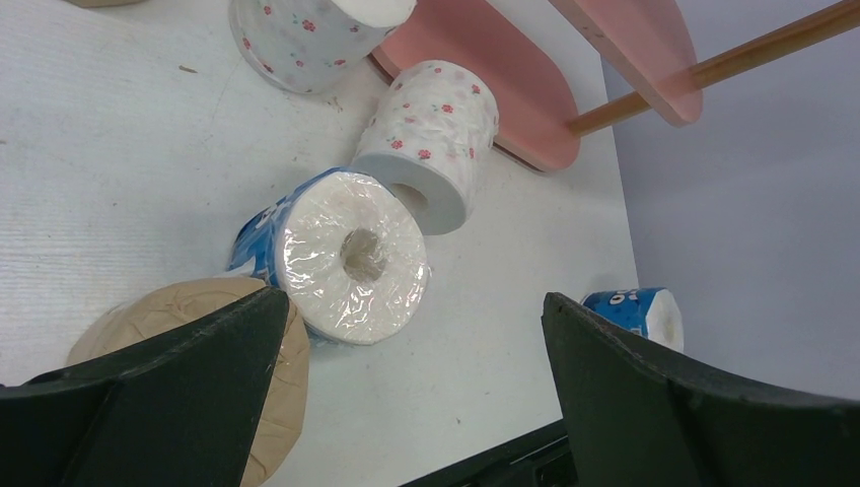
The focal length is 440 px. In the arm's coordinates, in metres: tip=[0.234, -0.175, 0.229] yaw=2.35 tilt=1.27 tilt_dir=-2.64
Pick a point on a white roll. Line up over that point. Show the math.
White roll: at (333, 244)
Going straight down, the gripper lands at: (213, 334)
Error right in the image ≈ 0.031 m
Error up in the image ≈ 0.050 m
Image right, in the arm's axes = (cos(yaw), sin(yaw)) = (cos(2.35), sin(2.35)) = (-0.703, 0.711)
Image up, in the arm's axes = (-sin(yaw), cos(yaw)) = (-0.711, -0.703)
Move = error right * image right + error up * image up = 0.031 * (-0.703, 0.711) + 0.050 * (-0.711, -0.703) = (-0.057, -0.013) m
Goal = tip + move = (0.234, -0.175) + (-0.057, -0.013) = (0.177, -0.188) m
Length of the move = sqrt((-0.057)^2 + (-0.013)^2) = 0.058 m
Lined up before the move (within 0.02 m)? 0.058 >= 0.02, so no
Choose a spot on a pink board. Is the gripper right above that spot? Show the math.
Pink board: at (457, 30)
Going straight down, the gripper lands at: (213, 334)
Error right in the image ≈ 0.206 m
Error up in the image ≈ 0.357 m
Image right, in the arm's axes = (cos(yaw), sin(yaw)) = (cos(2.35), sin(2.35)) = (-0.703, 0.711)
Image up, in the arm's axes = (-sin(yaw), cos(yaw)) = (-0.711, -0.703)
Move = error right * image right + error up * image up = 0.206 * (-0.703, 0.711) + 0.357 * (-0.711, -0.703) = (-0.399, -0.105) m
Goal = tip + move = (0.234, -0.175) + (-0.399, -0.105) = (-0.165, -0.280) m
Length of the move = sqrt((-0.399)^2 + (-0.105)^2) = 0.413 m
Lined up (within 0.02 m)? 0.413 >= 0.02, so no
